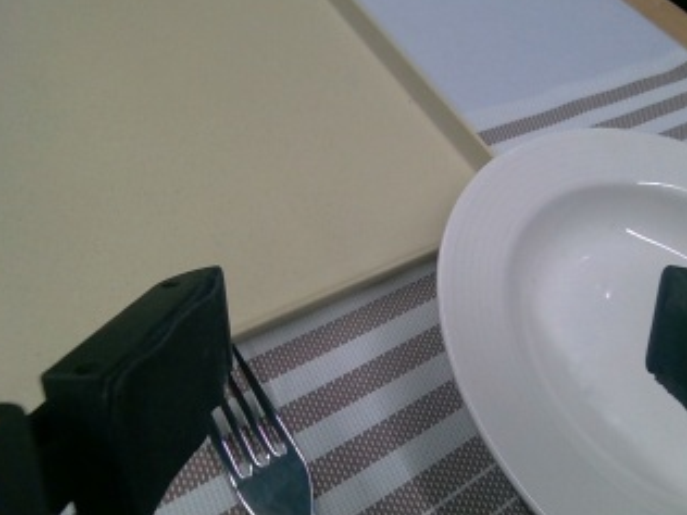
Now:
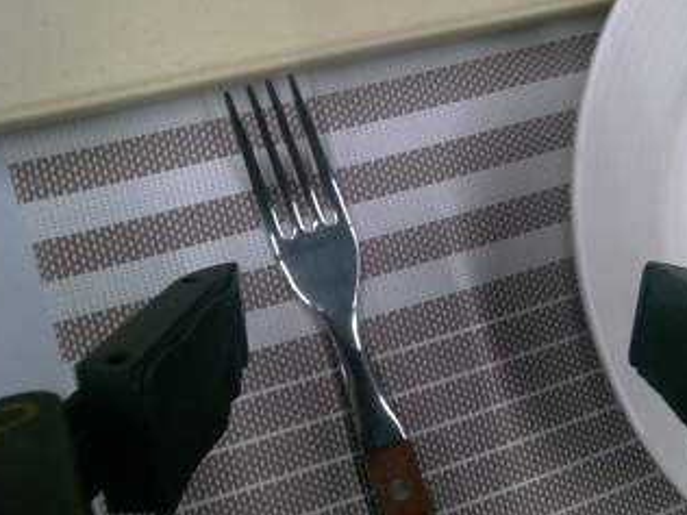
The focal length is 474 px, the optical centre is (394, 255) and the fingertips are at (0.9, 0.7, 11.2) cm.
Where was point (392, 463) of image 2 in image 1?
out of view
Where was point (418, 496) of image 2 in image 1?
out of view
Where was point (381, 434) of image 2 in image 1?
out of view
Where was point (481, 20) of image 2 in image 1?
[362, 277]
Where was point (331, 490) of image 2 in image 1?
out of view
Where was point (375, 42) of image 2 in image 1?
[291, 308]
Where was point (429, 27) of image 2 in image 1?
[328, 290]
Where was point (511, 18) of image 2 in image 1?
[382, 271]
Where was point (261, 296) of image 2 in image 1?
out of view
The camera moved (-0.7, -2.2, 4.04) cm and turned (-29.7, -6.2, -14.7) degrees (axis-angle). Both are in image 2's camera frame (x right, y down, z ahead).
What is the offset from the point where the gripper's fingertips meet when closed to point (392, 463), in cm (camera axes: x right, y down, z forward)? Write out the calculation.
Same point in image 1: out of view, so can't triangulate
Depth by eye ≈ 13.7 cm
Right of the camera = (x − centre x) × depth / focal length = (392 − 394) × 13.7 / 474 = -0.1 cm
Down from the camera = (y − centre y) × depth / focal length = (463 − 255) × 13.7 / 474 = 6.0 cm
Offset = (right, down, depth) − fingertips = (-0.1, 6.0, 13.7) − (0.9, 0.7, 11.2) = (-1.0, 5.3, 2.5) cm
Would the fingertips close on that exact spot? no
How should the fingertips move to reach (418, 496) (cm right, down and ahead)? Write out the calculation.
Same point in image 1: out of view, so can't triangulate
Depth by eye ≈ 13.7 cm
Right of the camera = (x − centre x) × depth / focal length = (418 − 394) × 13.7 / 474 = 0.7 cm
Down from the camera = (y − centre y) × depth / focal length = (496 − 255) × 13.7 / 474 = 7.0 cm
Offset = (right, down, depth) − fingertips = (0.7, 7.0, 13.7) − (0.9, 0.7, 11.2) = (-0.2, 6.3, 2.5) cm
Would the fingertips close on that exact spot? no
